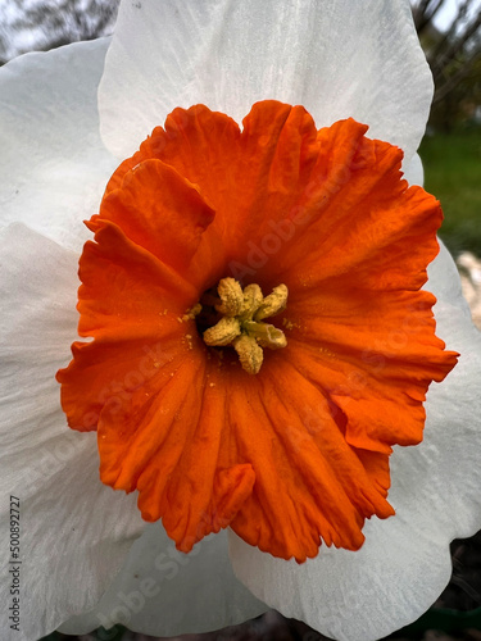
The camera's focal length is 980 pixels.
- breadth of the frilled orange crown (mm): 48
- width of the flower center (mm): 10
